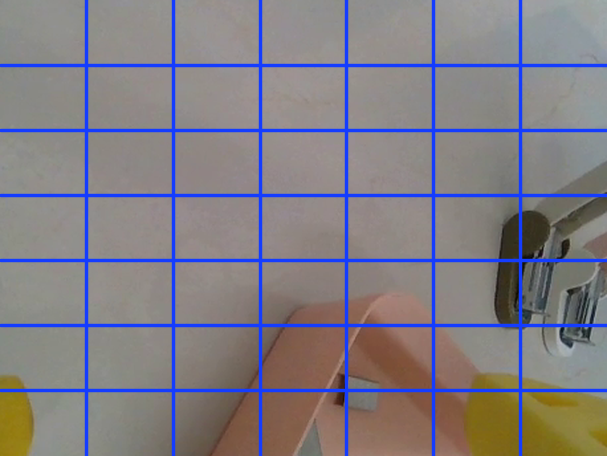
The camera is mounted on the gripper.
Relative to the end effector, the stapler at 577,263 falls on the right.
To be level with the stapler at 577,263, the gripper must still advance 21.0 centimeters.
